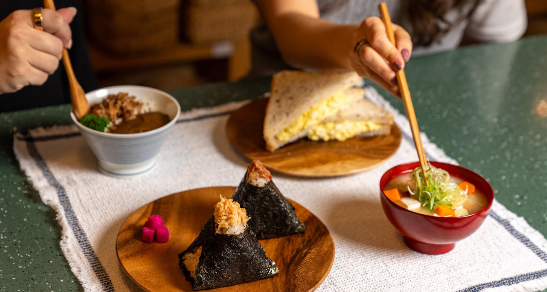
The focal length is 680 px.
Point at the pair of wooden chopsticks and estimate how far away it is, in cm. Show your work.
Position in the image: (406, 94)
Edge pixels: (381, 4), (427, 184)
Size in the image = √((427 - 381)² + (184 - 4)²) = 186 px
Physical size ≈ 20.6 cm
Distance = focal length × physical size / size in the image = 680 × 20.6 / 186 = 75.3 cm
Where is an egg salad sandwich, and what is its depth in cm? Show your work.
Position in the image: (305, 102)
Edge pixels: (263, 127), (356, 74)
Size in the image = √((356 - 263)² + (127 - 74)²) = 107 px
Physical size ≈ 14.5 cm
Distance = focal length × physical size / size in the image = 680 × 14.5 / 107 = 92.1 cm
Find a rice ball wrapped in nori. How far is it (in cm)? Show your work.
Position in the image: (266, 204)
Edge pixels: (246, 168), (285, 235)
Size in the image = √((285 - 246)² + (235 - 168)²) = 78 px
Physical size ≈ 8.0 cm
Distance = focal length × physical size / size in the image = 680 × 8.0 / 78 = 69.7 cm
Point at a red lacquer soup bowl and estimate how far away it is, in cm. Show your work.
Position in the image: (434, 226)
Edge pixels: (387, 216), (489, 210)
Size in the image = √((489 - 387)² + (216 - 210)²) = 102 px
Physical size ≈ 10.3 cm
Distance = focal length × physical size / size in the image = 680 × 10.3 / 102 = 68.7 cm
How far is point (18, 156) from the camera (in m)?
0.823
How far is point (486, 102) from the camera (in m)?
1.012
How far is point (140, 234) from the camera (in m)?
0.692
